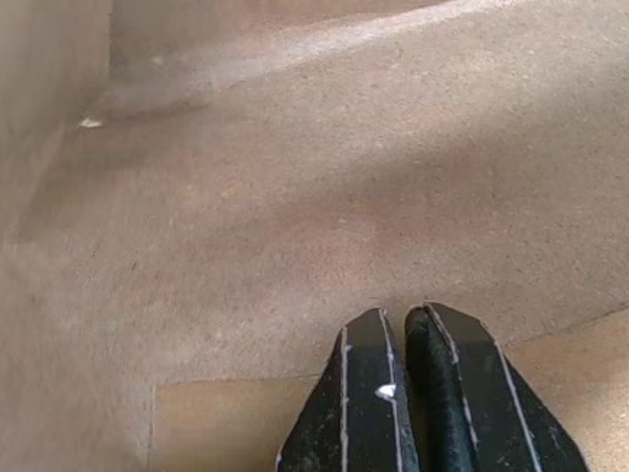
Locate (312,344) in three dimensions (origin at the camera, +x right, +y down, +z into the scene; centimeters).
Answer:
(0.0, 2.0, 10.3)

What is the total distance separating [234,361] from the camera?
10.2 centimetres

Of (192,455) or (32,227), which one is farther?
(32,227)

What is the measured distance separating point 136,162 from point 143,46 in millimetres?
29

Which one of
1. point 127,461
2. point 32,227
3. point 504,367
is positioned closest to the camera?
point 504,367

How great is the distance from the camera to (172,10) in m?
0.140

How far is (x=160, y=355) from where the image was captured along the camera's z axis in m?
0.103

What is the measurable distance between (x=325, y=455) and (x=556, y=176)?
0.267ft

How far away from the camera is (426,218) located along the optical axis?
4.50 inches

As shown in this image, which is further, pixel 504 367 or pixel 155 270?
pixel 155 270

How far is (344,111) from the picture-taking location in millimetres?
133

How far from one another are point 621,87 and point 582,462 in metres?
0.100

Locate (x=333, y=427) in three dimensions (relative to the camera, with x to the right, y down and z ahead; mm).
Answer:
(2, 22, 65)

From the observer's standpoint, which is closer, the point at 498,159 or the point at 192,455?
the point at 192,455

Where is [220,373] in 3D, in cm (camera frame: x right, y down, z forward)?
(-1.7, 2.4, 10.1)

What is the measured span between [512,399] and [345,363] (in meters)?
0.022

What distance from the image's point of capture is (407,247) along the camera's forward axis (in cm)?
11.1

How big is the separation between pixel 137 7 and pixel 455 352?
0.364ft

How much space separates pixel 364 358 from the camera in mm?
74

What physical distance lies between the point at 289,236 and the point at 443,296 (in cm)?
3.3

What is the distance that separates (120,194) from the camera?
124 millimetres

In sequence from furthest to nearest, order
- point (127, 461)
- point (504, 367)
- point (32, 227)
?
point (32, 227)
point (127, 461)
point (504, 367)

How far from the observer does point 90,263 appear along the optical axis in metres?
0.114
